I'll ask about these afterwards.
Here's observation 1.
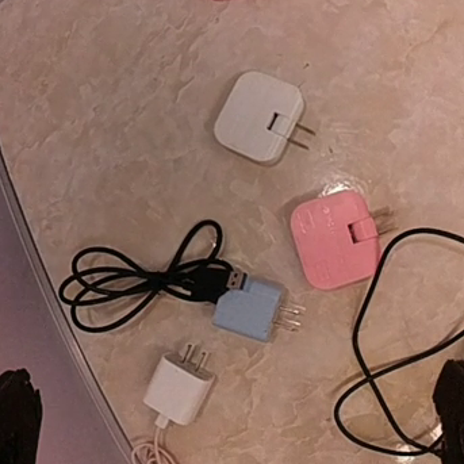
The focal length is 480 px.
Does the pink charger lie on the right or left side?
right
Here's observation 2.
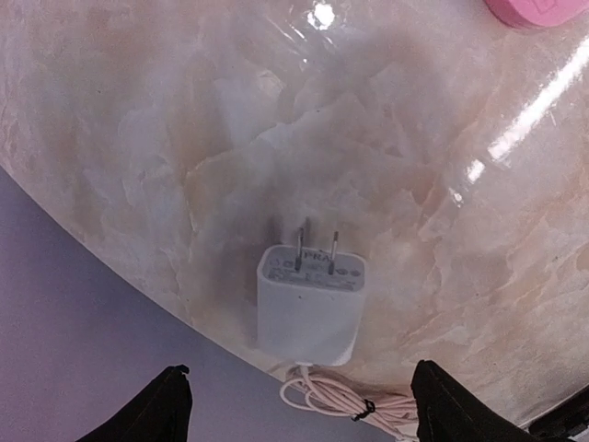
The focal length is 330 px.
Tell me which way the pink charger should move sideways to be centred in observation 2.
left
